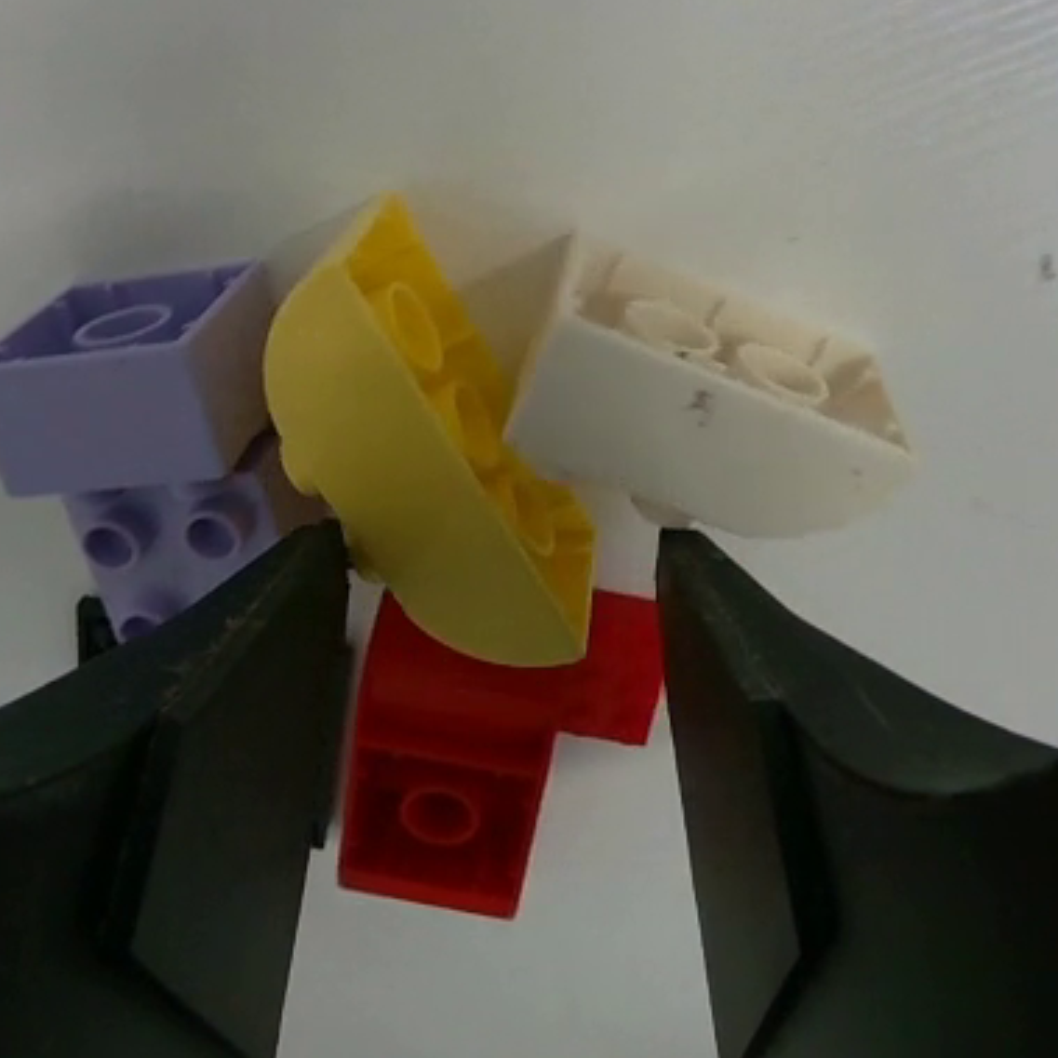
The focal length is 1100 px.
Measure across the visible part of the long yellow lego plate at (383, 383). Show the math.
True size ≈ 6.0 cm
Edges: (308, 275), (538, 664)
Apparent size = sqrt((538 - 308)^2 + (664 - 275)^2) = 452 px
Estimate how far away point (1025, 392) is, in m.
0.158
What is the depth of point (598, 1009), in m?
0.230
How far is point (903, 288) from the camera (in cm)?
15.3
